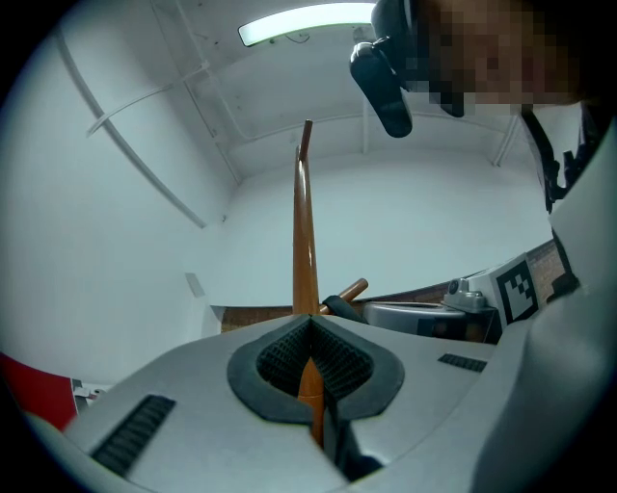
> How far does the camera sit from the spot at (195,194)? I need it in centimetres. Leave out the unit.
118
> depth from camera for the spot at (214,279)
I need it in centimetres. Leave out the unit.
117
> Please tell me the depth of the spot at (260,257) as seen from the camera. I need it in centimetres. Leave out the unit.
119
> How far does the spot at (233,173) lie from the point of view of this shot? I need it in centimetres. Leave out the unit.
171
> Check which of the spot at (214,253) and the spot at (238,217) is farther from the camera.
spot at (238,217)
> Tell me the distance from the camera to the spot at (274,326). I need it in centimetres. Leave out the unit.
8
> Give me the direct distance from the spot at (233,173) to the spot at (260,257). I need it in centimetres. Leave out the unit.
133
